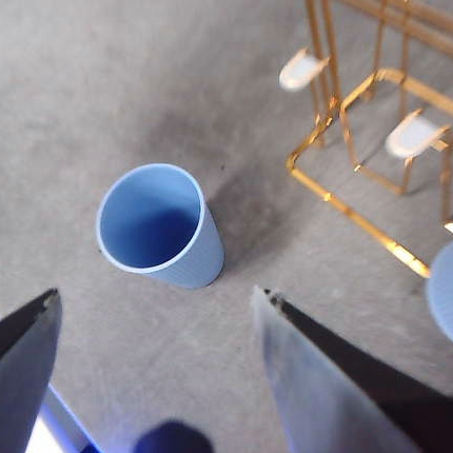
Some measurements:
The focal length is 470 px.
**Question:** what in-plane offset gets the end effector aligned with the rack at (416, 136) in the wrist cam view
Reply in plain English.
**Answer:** Roughly 13.4 cm to the right and 1.6 cm up.

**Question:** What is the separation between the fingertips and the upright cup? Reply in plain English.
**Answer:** 28.3 cm in a straight line.

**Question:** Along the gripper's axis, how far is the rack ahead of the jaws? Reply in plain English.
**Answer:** 13.7 cm along the approach axis.

